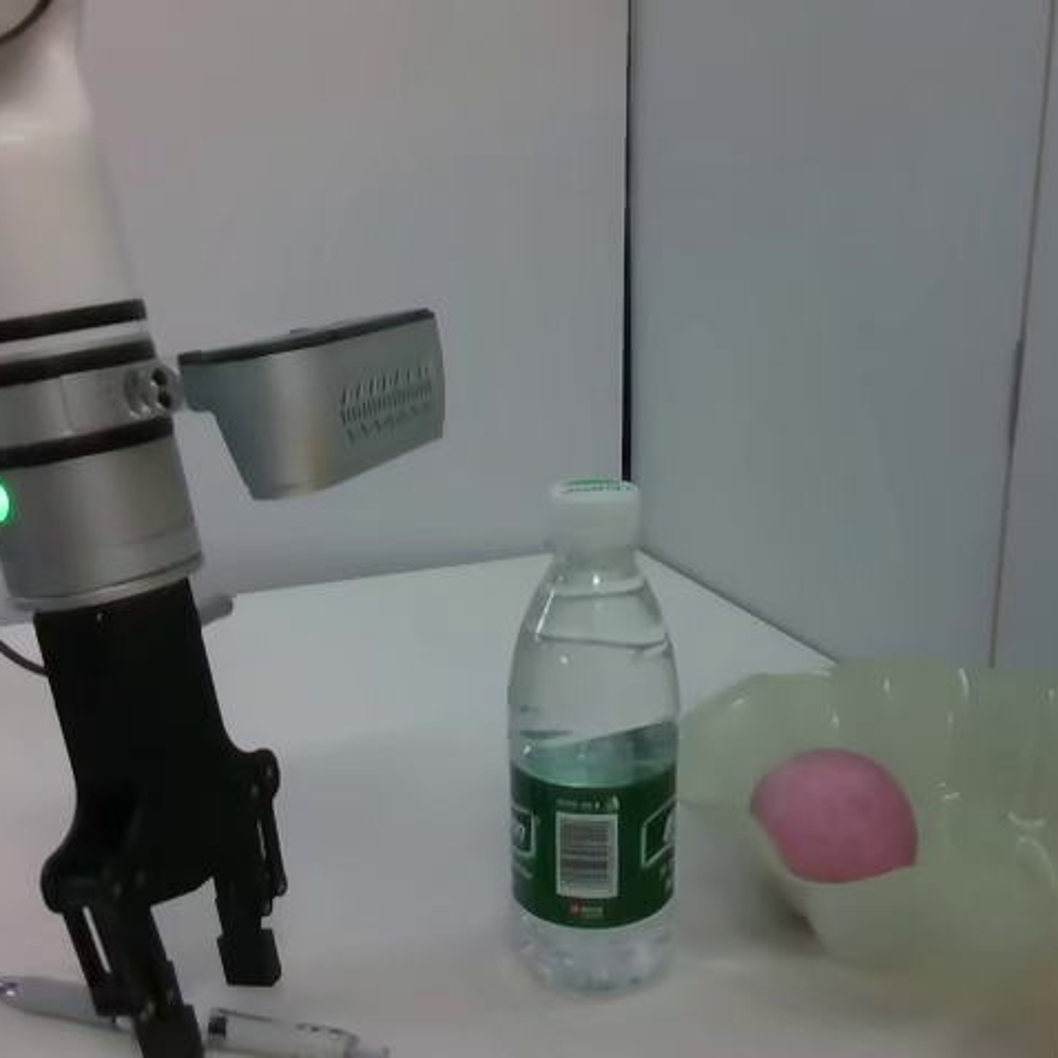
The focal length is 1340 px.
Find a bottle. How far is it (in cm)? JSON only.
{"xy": [594, 691], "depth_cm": 44.5}
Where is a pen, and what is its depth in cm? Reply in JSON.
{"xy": [67, 997], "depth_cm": 46.8}
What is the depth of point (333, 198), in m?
0.87
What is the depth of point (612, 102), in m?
0.91
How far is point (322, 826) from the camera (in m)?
0.60
